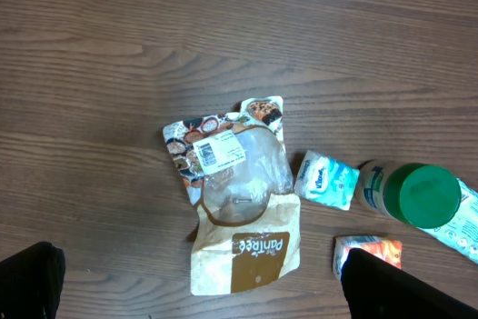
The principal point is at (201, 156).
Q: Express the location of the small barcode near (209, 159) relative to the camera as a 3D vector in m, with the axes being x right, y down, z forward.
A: [0.009, 0.004, 0.316]
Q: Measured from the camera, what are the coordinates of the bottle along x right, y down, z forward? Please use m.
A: [0.211, 0.035, 0.294]
